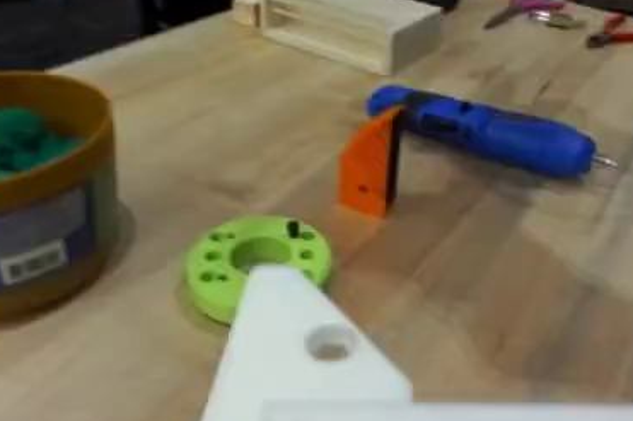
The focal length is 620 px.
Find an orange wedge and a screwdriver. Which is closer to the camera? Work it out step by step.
Orange wedge: at (372, 162), depth: about 44.3 cm
Screwdriver: at (485, 135), depth: about 52.6 cm
Depths: 44.3 < 52.6
Answer: orange wedge
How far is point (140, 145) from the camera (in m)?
0.520
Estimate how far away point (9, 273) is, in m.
0.329
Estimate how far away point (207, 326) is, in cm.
36.3
